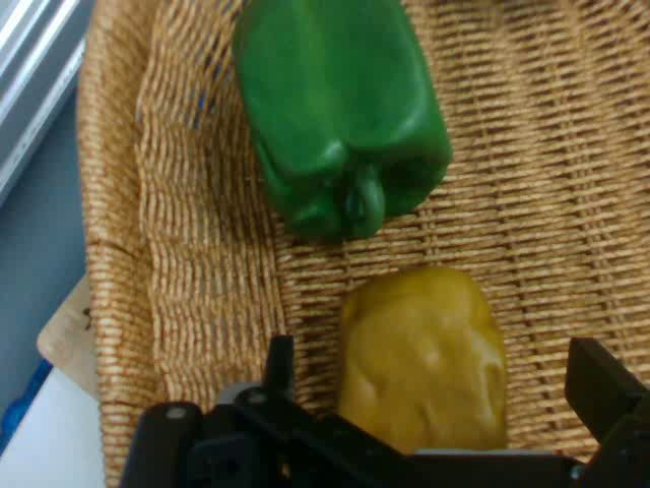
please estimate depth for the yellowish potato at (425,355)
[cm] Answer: about 18.5 cm
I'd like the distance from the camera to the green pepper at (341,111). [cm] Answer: about 18.8 cm
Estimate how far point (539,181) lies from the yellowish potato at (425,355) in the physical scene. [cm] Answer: about 9.8 cm
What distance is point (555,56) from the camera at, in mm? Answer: about 251 mm
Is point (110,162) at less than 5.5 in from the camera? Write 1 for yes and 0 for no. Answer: 0
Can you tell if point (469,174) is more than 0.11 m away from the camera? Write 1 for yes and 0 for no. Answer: 1
